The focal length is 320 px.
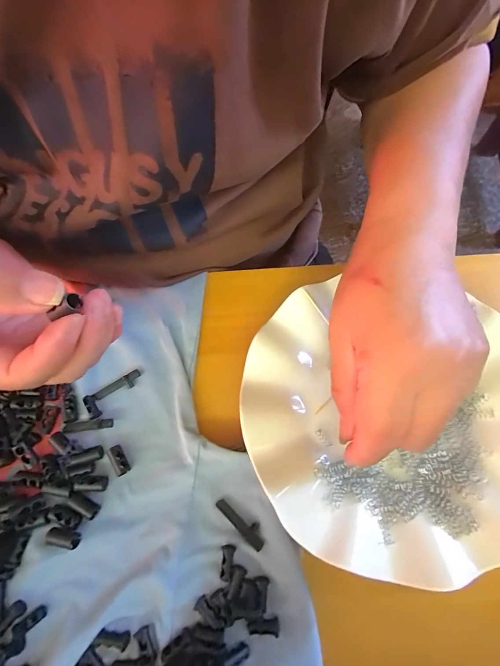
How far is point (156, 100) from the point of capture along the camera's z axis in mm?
148

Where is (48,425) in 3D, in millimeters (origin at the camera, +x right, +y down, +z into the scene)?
(-136, 62, 216)

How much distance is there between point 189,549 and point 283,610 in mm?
60

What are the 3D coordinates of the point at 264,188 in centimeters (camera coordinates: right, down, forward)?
(1.2, -11.5, 25.3)

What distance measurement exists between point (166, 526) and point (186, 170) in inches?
8.08

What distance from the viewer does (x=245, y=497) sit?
197mm

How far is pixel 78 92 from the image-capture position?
6.30 inches

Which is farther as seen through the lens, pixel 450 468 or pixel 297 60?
pixel 450 468

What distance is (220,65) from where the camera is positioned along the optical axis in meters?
0.143

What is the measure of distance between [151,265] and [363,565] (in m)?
0.225

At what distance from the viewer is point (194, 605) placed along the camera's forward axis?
17.8 cm

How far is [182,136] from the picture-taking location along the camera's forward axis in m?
0.159

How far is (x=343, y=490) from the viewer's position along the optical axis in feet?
0.619

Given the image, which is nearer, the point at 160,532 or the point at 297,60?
the point at 297,60

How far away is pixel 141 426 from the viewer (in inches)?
8.53

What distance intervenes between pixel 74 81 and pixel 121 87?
2.6cm

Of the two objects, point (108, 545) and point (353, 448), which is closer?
point (353, 448)

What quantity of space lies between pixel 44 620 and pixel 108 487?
0.071m

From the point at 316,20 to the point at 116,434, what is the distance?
25.2 cm

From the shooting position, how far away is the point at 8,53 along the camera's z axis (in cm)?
14.6

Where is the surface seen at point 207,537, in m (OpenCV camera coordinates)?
(-0.025, 0.121, 0.189)
